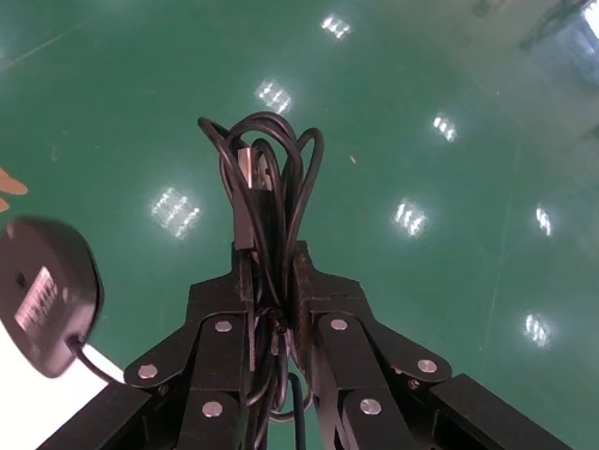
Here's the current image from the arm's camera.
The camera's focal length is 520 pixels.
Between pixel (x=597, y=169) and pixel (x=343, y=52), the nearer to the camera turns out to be pixel (x=343, y=52).
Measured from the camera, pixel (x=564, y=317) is 1087 mm away.
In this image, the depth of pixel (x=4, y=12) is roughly 608 mm.
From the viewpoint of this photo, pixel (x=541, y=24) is 1911 mm away.
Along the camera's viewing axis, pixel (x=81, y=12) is 684 mm out.
